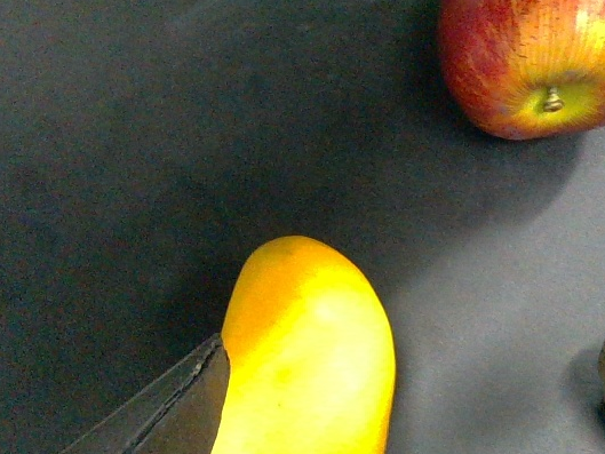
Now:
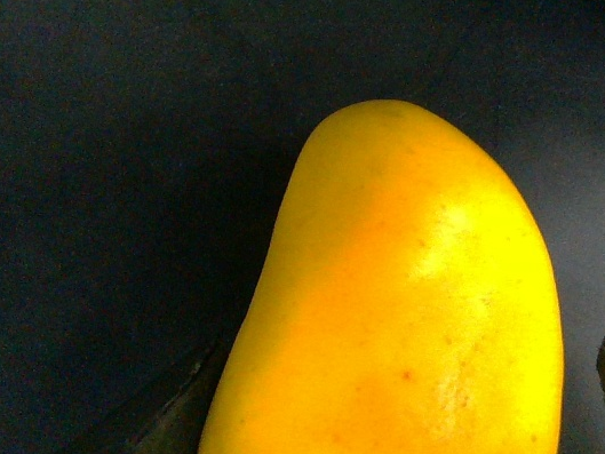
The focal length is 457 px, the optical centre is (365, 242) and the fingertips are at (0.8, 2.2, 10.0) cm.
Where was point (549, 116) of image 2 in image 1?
[411, 214]
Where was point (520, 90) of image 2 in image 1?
[389, 198]
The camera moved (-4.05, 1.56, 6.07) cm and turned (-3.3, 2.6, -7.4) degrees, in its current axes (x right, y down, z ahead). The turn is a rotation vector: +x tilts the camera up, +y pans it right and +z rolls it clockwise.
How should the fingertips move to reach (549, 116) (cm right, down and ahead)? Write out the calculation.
Same point in image 1: (411, 214)
Lens distortion: small
With the camera's turn undone = (411, 214) rotated by (3.3, -2.6, 7.4) degrees = (395, 193)
Shift in x = 395 − 549 = -154 px
Pixels from centre = 395 − 365 = 30 px
Depth = (focal length × move right − pixels from centre × move ahead) / shift = (457 × (-4.05) − 30 × 6.07) / (-154) = (-1850.85 − 182.1) / (-154) = -2032.95 / (-154) = 13.2 cm
Right of the camera = (x − centre x) × depth / focal length = (549 − 365) × 13.2 / 457 = 5.3 cm
Down from the camera = (y − centre y) × depth / focal length = (116 − 242) × 13.2 / 457 = -3.6 cm
From the fingertips = (right, down, depth) − fingertips = (5.3, -3.6, 13.2) − (0.8, 2.2, 10.0) = (4.5, -5.8, 3.2) cm
Between the fingers? no
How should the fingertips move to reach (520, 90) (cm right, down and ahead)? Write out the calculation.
Same point in image 1: (389, 198)
Lens distortion: small
With the camera's turn undone = (389, 198) rotated by (3.3, -2.6, 7.4) degrees = (376, 174)
Shift in x = 376 − 520 = -144 px
Pixels from centre = 376 − 365 = 11 px
Depth = (focal length × move right − pixels from centre × move ahead) / shift = (457 × (-4.05) − 11 × 6.07) / (-144) = (-1850.85 − 66.77) / (-144) = -1917.62 / (-144) = 13.3 cm
Right of the camera = (x − centre x) × depth / focal length = (520 − 365) × 13.3 / 457 = 4.5 cm
Down from the camera = (y − centre y) × depth / focal length = (90 − 242) × 13.3 / 457 = -4.4 cm
From the fingertips = (right, down, depth) − fingertips = (4.5, -4.4, 13.3) − (0.8, 2.2, 10.0) = (3.7, -6.6, 3.3) cm
Between the fingers? no
